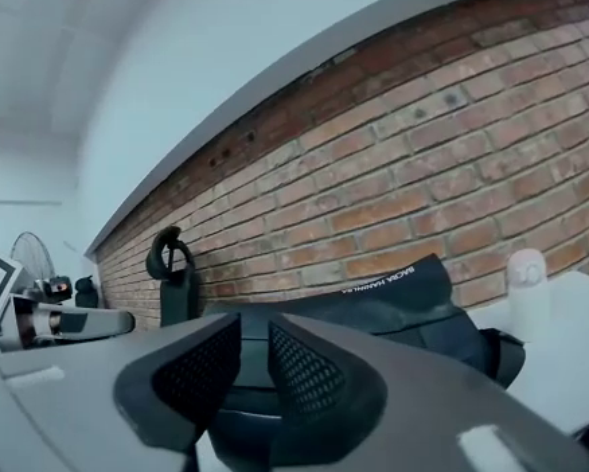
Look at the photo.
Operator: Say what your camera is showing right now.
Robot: Two dark, textured gripper fingers point toward a dark, fabric-like item with white lettering, in front of a brick wall.
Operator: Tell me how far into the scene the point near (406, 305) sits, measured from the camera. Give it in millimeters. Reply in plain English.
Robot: Somewhere near 183 mm.
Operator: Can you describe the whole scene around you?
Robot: You are in a room with pale upper walls and a band of exposed reddish brick running along one side. Your gripper's dark fingers are in the foreground, with a dark item bearing white lettering just beyond them and a pale translucent object to the right. Grey and black equipment and what looks like a fan are off to the left.
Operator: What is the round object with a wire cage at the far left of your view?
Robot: It looks like an electric fan with a wire guard.
